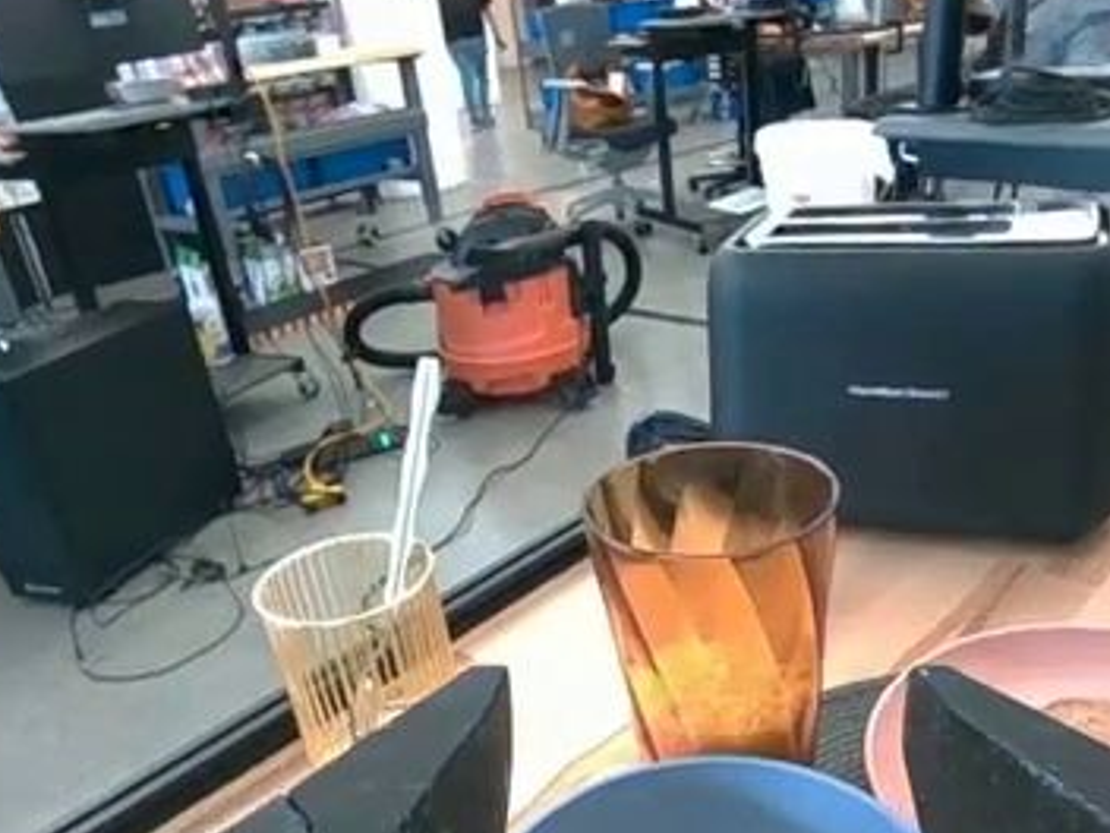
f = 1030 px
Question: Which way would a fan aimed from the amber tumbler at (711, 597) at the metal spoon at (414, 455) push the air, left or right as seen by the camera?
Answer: left

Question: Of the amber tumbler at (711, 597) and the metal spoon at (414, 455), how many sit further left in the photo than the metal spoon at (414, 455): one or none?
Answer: none

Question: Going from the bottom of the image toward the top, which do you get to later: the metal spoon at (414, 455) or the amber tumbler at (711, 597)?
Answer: the metal spoon

